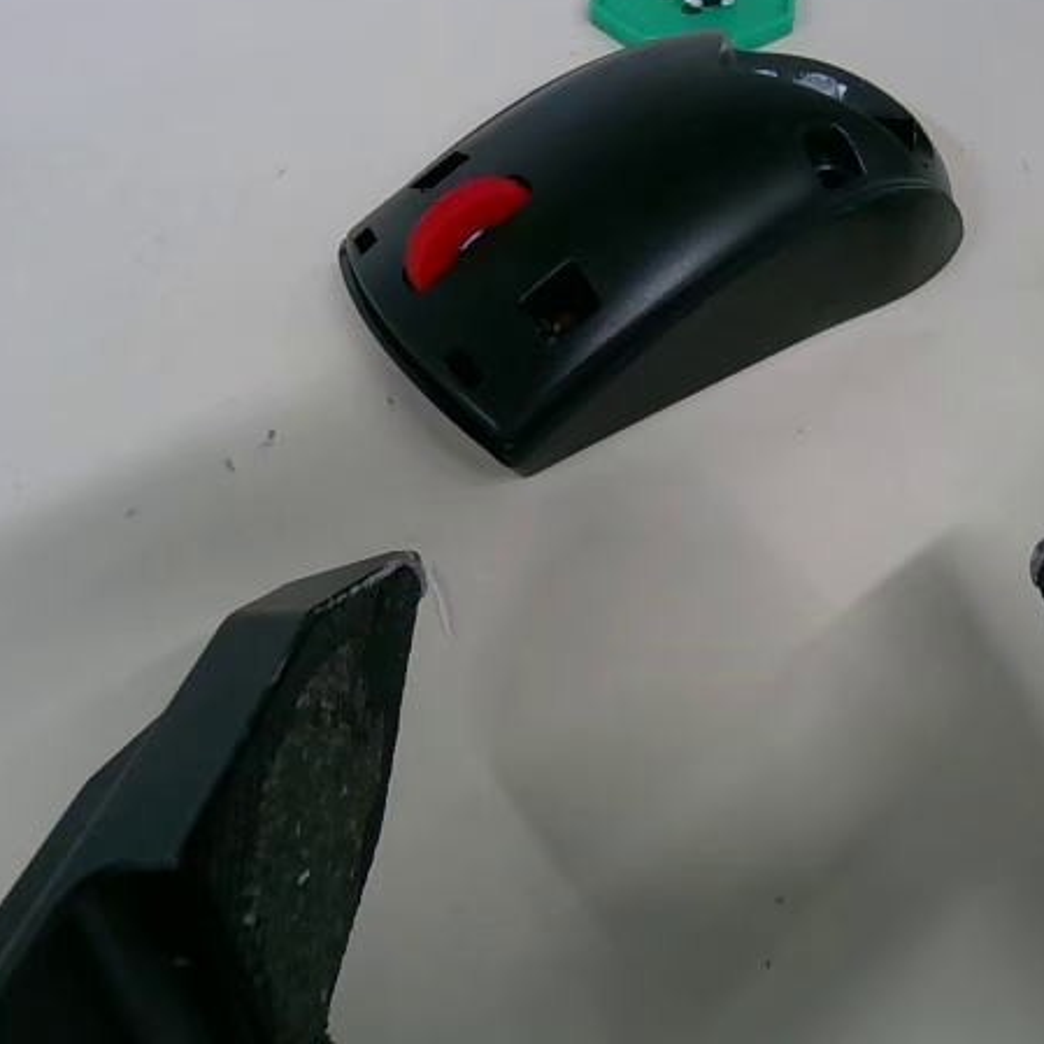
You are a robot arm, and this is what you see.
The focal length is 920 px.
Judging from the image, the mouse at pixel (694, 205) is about 91 mm long.
